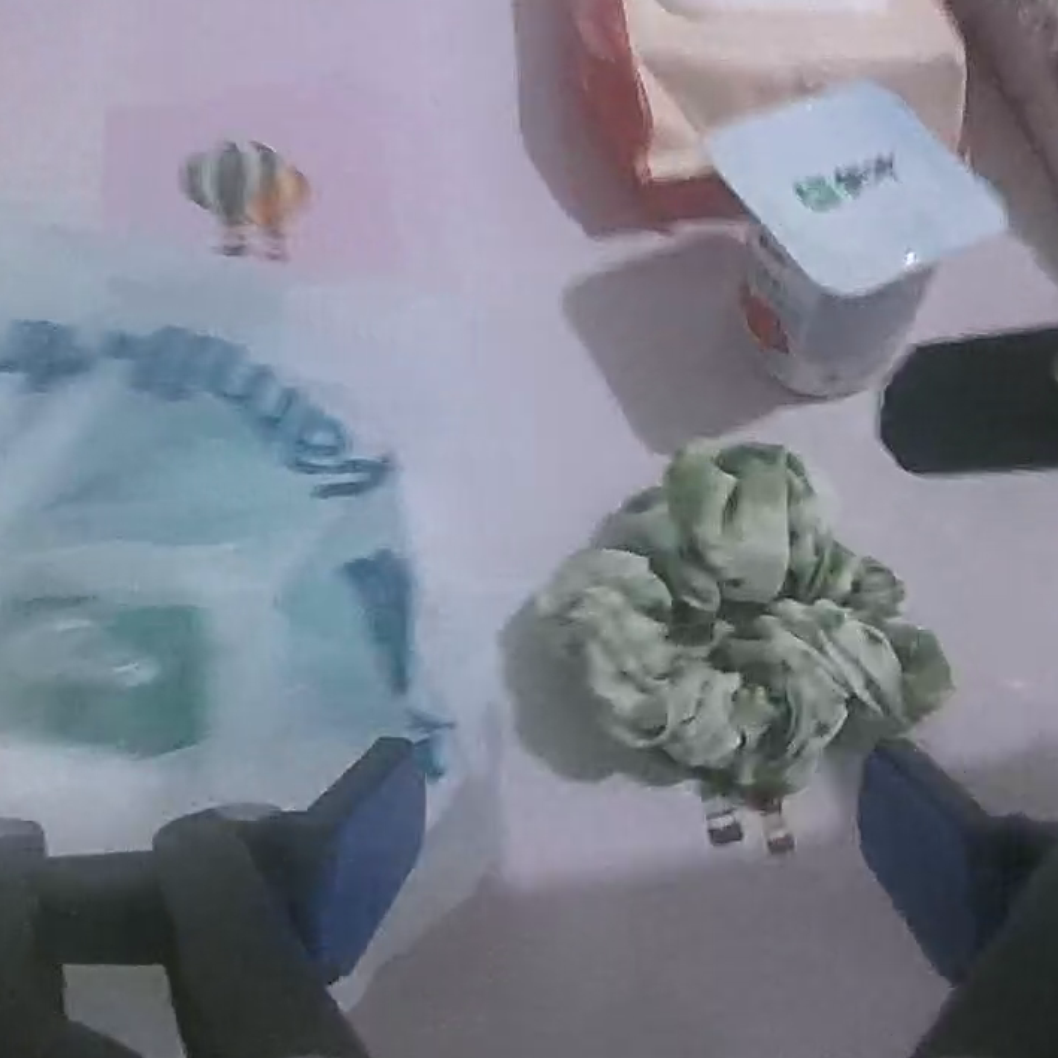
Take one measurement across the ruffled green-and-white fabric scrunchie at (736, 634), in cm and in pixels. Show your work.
True size ≈ 7.4 cm
Edges: (615, 511), (821, 763)
Size in pixels = √((821 − 615)² + (763 − 511)²) = 325 px
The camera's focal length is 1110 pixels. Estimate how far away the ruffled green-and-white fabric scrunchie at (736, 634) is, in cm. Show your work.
Distance from the camera = focal length × true size ÷ size in pixels = 1110 × 7.4 ÷ 325 = 25.3 cm
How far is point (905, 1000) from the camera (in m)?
0.23
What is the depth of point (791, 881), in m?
0.24
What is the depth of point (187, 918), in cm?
7.9
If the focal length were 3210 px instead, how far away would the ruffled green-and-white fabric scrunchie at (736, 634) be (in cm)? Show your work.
Distance from the camera = focal length × true size ÷ size in pixels = 3210 × 7.4 ÷ 325 = 73.1 cm
